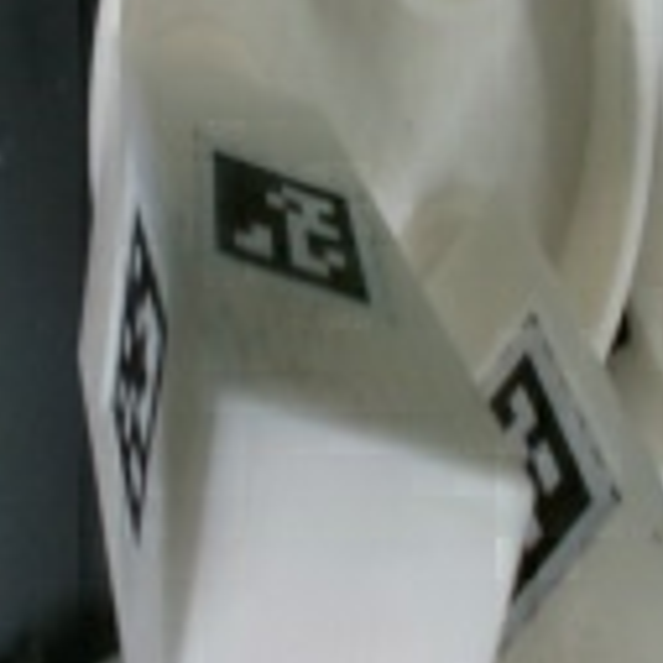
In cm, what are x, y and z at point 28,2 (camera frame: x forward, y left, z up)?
(16.1, 5.9, 3.6)

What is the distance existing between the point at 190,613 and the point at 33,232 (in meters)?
0.10

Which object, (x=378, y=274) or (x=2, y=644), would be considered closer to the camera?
(x=378, y=274)

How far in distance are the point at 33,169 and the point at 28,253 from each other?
0.035ft

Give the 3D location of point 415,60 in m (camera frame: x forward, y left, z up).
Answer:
(0.163, -0.017, 0.030)

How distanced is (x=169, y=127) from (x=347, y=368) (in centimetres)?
4.0

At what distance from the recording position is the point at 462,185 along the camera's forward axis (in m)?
0.17

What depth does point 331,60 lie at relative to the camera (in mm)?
161

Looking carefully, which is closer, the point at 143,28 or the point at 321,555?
the point at 321,555

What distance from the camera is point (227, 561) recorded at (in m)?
0.09

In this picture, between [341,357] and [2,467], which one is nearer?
[341,357]

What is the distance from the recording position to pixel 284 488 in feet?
0.28

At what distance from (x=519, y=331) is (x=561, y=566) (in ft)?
0.09

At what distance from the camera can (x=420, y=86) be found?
0.16m

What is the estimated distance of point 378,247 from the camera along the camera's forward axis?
0.12 m

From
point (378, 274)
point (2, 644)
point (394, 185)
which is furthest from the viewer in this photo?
point (2, 644)

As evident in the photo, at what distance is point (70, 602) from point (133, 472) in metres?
0.09

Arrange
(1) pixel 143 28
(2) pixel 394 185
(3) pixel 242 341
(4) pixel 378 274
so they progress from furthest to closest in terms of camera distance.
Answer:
1. (2) pixel 394 185
2. (1) pixel 143 28
3. (4) pixel 378 274
4. (3) pixel 242 341

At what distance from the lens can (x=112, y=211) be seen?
12.9 centimetres

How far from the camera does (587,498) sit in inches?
4.62

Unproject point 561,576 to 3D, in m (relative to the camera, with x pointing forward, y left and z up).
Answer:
(0.116, -0.032, -0.019)

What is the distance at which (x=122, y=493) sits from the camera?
0.383ft
